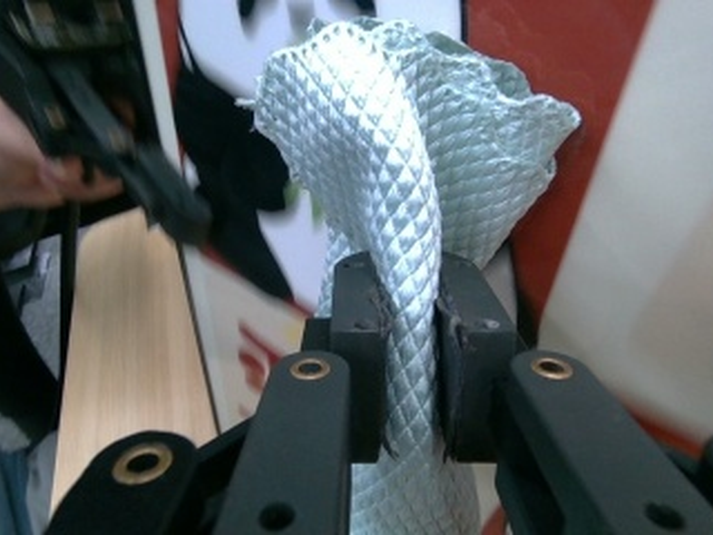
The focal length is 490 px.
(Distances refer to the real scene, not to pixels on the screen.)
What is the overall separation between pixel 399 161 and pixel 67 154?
159mm

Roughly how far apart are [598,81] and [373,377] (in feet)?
0.21

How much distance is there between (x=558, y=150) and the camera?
8.4 cm

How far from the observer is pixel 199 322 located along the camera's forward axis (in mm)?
221

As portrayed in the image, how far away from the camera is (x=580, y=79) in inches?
3.41

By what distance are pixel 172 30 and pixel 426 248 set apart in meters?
0.12

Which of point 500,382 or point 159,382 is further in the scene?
point 159,382

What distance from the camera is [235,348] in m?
0.21

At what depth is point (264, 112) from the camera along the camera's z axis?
0.289 feet

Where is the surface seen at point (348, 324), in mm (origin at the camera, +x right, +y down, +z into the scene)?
(-1, 9, 76)

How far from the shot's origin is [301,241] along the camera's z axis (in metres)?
0.15

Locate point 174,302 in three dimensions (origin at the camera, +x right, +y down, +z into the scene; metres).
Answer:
(-0.146, 0.028, 0.392)

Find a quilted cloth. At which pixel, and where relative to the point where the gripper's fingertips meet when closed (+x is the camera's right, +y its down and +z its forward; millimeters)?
[415, 143], offset (0, -27, -33)

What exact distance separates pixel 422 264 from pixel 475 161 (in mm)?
19

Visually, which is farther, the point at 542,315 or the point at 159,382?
the point at 159,382

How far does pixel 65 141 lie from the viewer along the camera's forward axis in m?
0.18

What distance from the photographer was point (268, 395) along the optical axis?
0.06 meters

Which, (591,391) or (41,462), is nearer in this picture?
(591,391)
